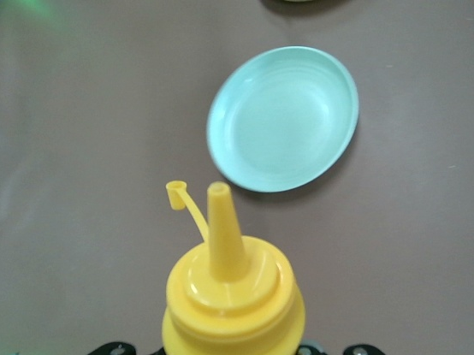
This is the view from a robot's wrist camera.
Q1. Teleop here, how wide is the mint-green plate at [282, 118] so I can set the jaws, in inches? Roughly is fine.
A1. 8

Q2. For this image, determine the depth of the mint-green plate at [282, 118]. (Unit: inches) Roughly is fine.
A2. 17

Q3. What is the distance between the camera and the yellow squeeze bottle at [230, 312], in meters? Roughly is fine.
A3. 0.09

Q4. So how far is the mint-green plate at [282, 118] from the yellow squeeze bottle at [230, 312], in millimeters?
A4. 377

